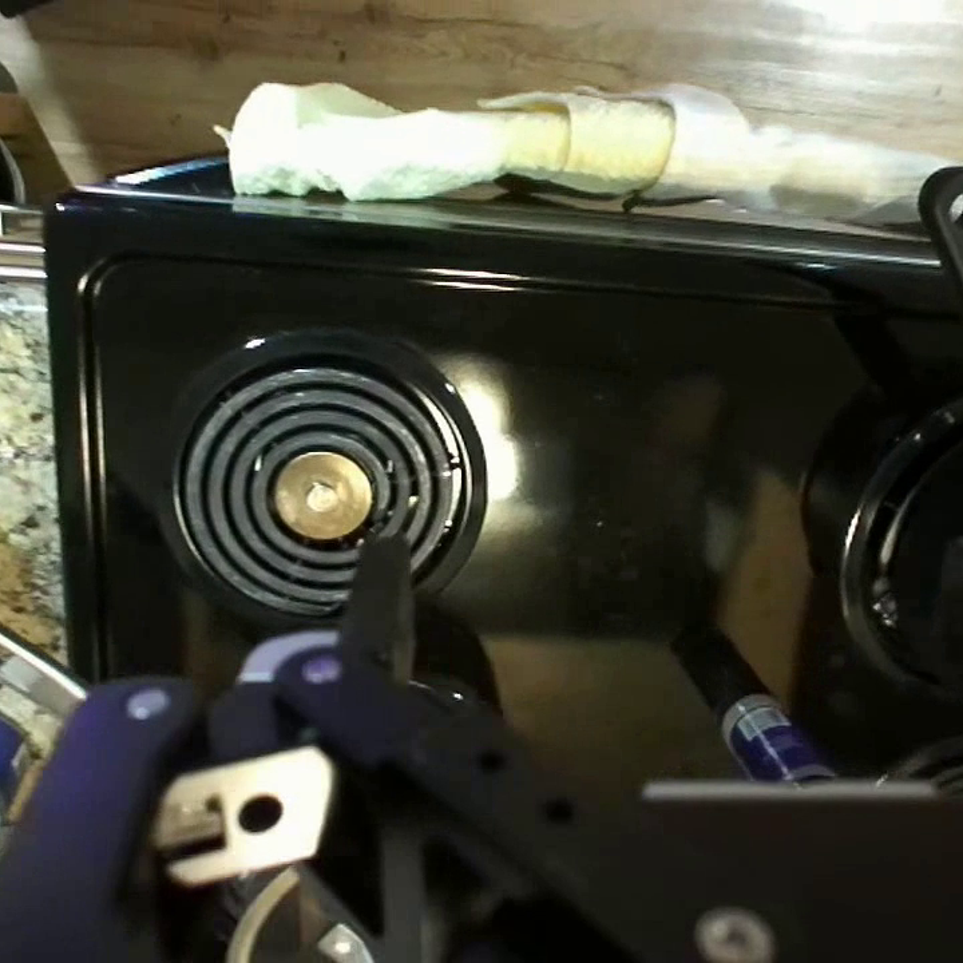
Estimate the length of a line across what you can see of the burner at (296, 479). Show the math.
Physical size ≈ 16.9 cm
Endpoints: (185, 525), (466, 412)
Apparent size = √((466 − 185)² + (525 − 412)²) = 303 px
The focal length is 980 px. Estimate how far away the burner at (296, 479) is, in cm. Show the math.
Distance from the camera = focal length × physical size ÷ apparent size = 980 × 16.9 ÷ 303 = 54.7 cm
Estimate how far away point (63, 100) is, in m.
1.275
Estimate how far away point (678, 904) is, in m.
0.072
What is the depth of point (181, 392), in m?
0.528
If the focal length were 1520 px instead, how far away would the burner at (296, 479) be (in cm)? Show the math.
Distance from the camera = focal length × physical size ÷ apparent size = 1520 × 16.9 ÷ 303 = 84.8 cm
